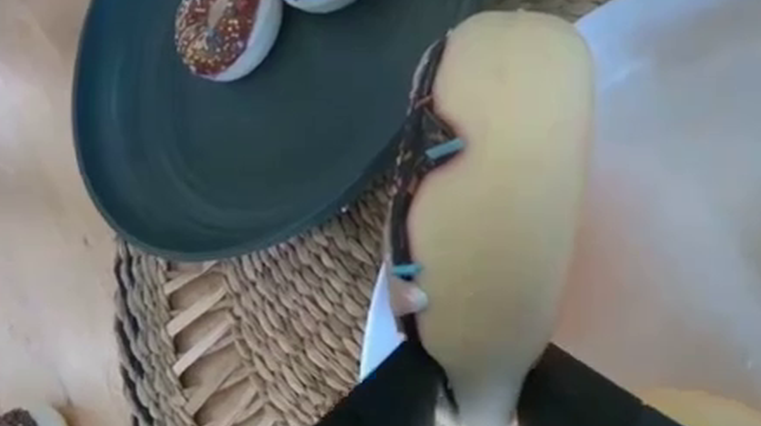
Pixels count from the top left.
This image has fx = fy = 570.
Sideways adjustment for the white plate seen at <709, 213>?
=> 5.5 centimeters right
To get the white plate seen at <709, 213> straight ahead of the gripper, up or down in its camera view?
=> up
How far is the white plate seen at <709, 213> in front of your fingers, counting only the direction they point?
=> 3.3 centimeters
